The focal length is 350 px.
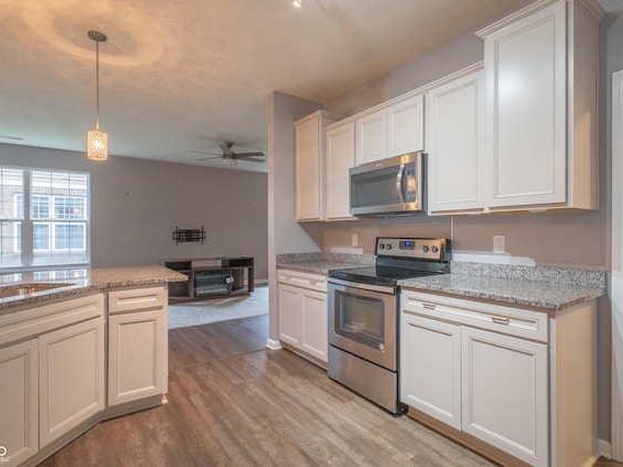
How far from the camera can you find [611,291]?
6.02 feet

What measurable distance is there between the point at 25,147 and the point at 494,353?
744 centimetres

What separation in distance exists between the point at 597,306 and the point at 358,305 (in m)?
1.46

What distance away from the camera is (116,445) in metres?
2.11

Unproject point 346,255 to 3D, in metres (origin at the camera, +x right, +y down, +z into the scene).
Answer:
(0.37, 0.24, 3.70)

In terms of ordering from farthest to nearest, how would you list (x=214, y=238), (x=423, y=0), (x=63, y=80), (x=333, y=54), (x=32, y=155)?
(x=214, y=238)
(x=32, y=155)
(x=63, y=80)
(x=333, y=54)
(x=423, y=0)

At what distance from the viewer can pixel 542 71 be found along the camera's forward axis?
1824 millimetres

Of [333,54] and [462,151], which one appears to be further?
[333,54]

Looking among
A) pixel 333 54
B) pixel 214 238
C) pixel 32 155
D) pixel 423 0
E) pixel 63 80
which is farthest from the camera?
pixel 214 238

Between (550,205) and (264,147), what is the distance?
16.9ft

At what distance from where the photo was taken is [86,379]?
2.19 m

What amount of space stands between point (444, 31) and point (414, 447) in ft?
9.24

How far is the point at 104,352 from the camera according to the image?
92.2 inches

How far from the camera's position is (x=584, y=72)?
1.80 meters

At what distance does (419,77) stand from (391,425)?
270cm

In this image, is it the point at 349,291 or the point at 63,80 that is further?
the point at 63,80

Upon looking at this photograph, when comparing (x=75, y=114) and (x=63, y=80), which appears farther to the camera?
(x=75, y=114)

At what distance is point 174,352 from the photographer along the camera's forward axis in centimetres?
373

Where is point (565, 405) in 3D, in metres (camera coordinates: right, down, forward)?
(1.21, 0.82, 1.62)

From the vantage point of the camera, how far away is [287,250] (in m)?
3.78

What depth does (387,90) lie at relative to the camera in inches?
128

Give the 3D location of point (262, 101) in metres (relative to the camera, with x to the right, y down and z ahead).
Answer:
(-0.55, -1.51, 4.05)

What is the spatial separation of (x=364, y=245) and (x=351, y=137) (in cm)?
106
